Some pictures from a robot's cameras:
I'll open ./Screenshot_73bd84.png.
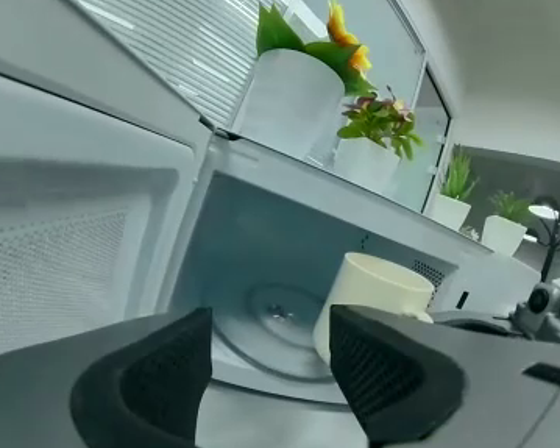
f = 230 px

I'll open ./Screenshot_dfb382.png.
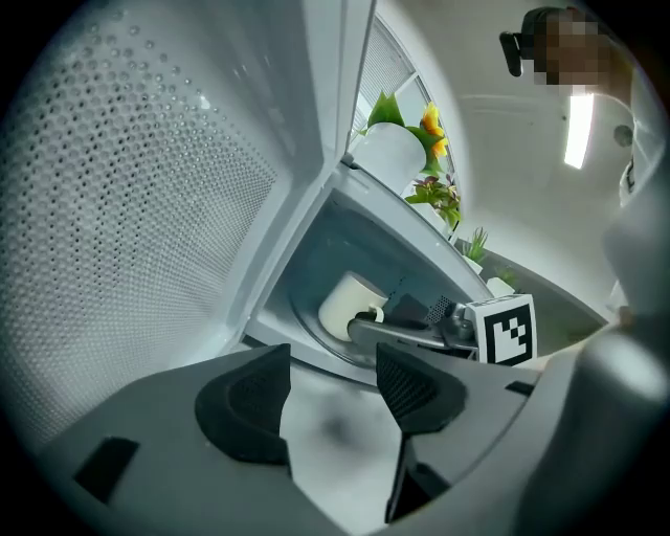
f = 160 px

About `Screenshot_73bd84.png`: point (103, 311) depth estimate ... 121 mm.
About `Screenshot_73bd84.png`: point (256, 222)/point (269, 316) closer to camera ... Point (269, 316).
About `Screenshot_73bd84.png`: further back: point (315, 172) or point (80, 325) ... Point (315, 172).
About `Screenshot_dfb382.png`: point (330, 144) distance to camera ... 83 mm.
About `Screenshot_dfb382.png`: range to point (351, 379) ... 227 mm.
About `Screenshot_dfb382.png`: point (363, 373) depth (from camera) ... 205 mm.
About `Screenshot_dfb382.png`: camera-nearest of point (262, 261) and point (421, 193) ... Point (262, 261).
